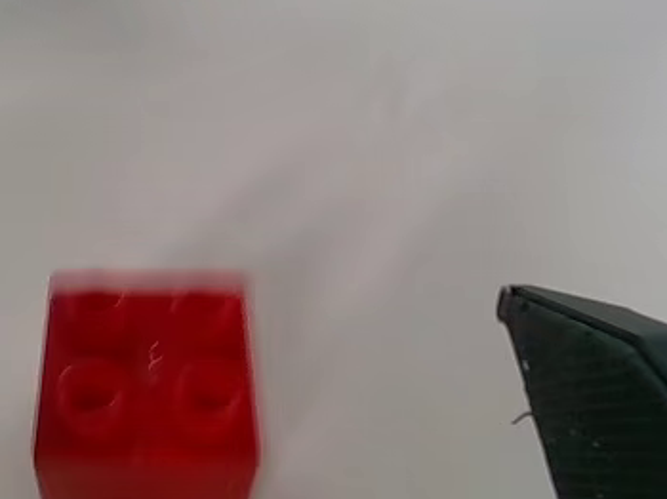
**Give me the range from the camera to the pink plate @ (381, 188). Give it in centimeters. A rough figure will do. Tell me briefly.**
I don't see any pink plate in this image.

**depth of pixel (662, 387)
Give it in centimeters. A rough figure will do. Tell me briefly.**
From the lens, pixel (662, 387) is about 8 cm away.

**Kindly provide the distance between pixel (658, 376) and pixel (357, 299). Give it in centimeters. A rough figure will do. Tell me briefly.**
The distance from pixel (658, 376) to pixel (357, 299) is 9 cm.

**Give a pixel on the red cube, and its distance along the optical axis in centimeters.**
(147, 408), 10 cm

